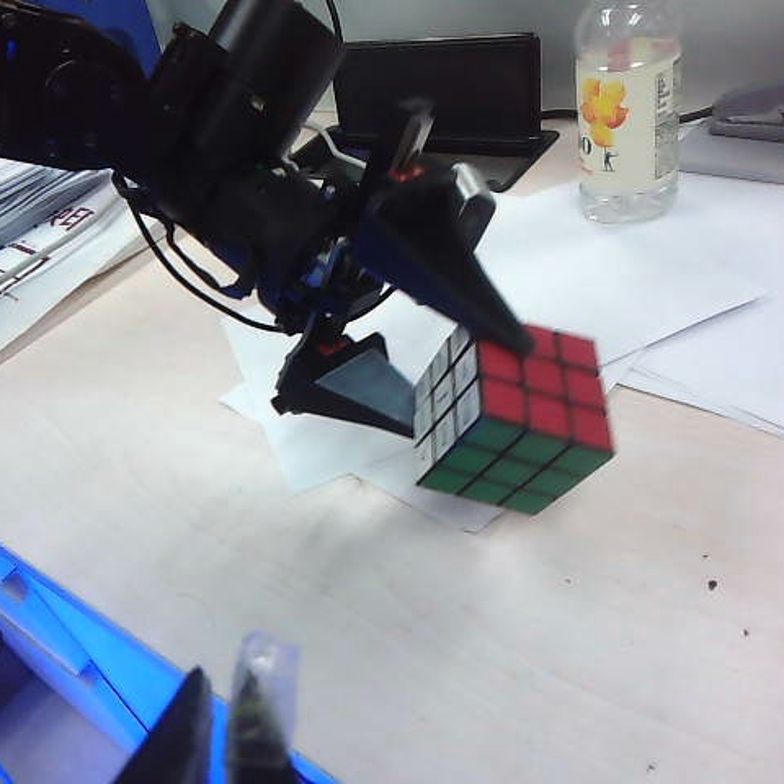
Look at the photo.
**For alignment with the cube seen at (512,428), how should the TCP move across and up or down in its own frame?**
9.1 centimeters to the right, then 8.1 centimeters down

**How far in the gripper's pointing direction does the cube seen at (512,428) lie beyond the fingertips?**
17.6 centimeters

